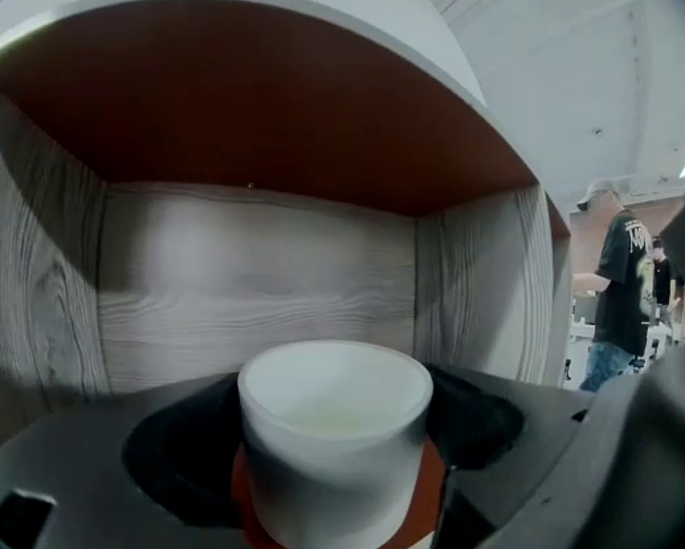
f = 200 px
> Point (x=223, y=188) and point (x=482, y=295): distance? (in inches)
approx 9.3 inches
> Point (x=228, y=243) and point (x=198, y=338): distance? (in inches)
approx 3.4 inches
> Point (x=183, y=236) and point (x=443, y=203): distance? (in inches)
approx 9.1 inches
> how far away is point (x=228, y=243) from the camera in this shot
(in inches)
6.0 inches.
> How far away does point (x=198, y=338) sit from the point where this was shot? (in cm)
It's roughly 14.2 centimeters from the lens.
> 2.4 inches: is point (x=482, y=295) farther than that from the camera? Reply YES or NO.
YES
